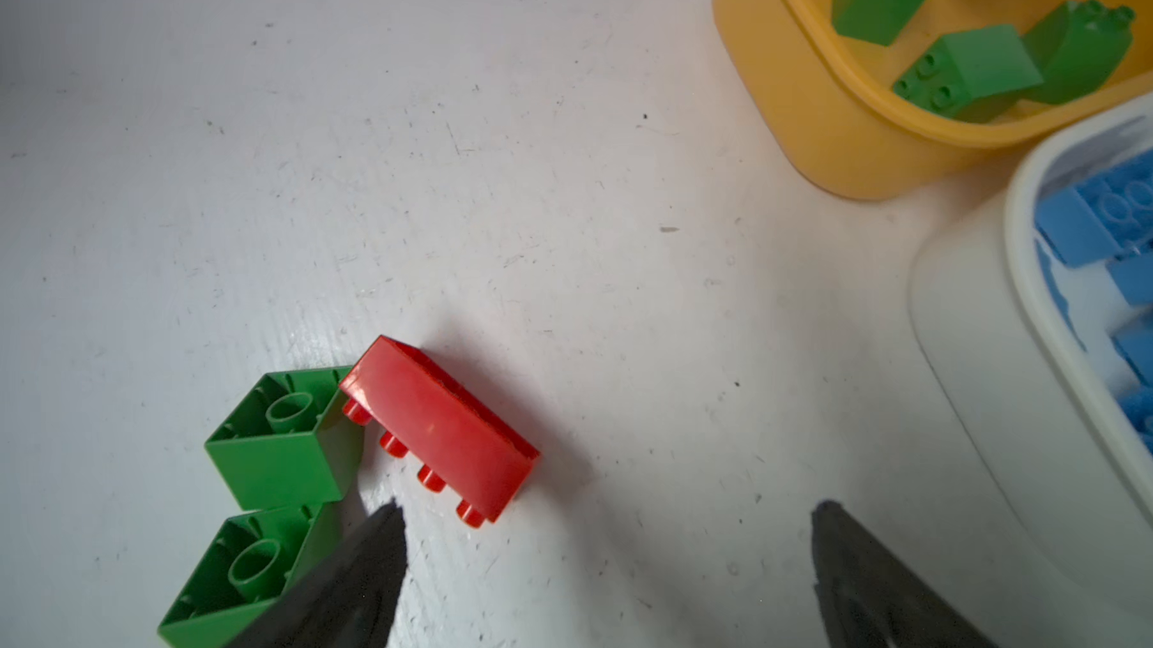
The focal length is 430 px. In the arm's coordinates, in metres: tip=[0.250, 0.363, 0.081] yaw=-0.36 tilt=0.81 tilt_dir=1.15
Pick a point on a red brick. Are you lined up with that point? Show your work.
Red brick: pixel (441, 431)
Going straight down, the gripper lands at: (595, 490)
Error right in the image ~ -0.048 m
Error up in the image ~ 0.018 m
Image right, in the arm's axes = (cos(yaw), sin(yaw)) = (cos(-0.36), sin(-0.36)) = (0.936, -0.352)
Image up, in the arm's axes = (-sin(yaw), cos(yaw)) = (0.352, 0.936)
Move = error right * image right + error up * image up = -0.048 * (0.936, -0.352) + 0.018 * (0.352, 0.936) = (-0.039, 0.034) m
Target = tip + move = (0.250, 0.363) + (-0.039, 0.034) = (0.211, 0.397) m
Length of the move = sqrt((-0.039)**2 + 0.034**2) = 0.052 m
Lined up (within 0.02 m)? 0.052 >= 0.02, so no
